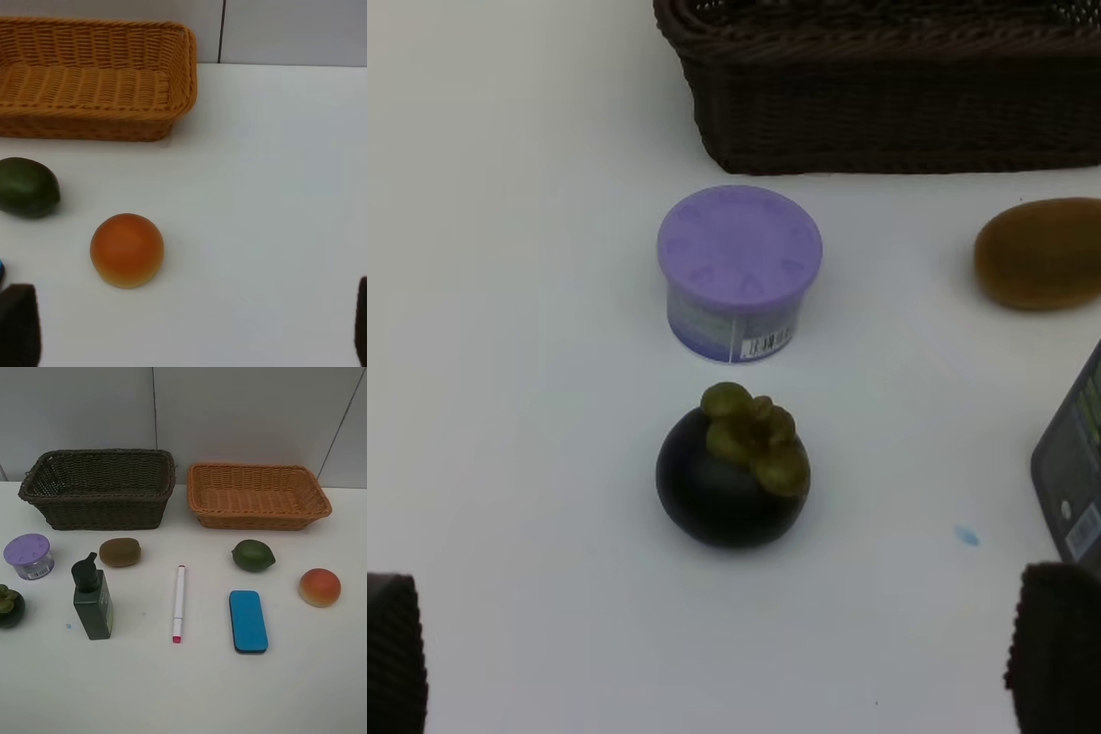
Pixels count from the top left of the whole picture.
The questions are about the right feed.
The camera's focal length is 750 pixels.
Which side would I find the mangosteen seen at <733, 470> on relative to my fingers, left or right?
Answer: right
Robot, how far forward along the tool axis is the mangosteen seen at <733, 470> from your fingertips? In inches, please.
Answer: 8.1 in
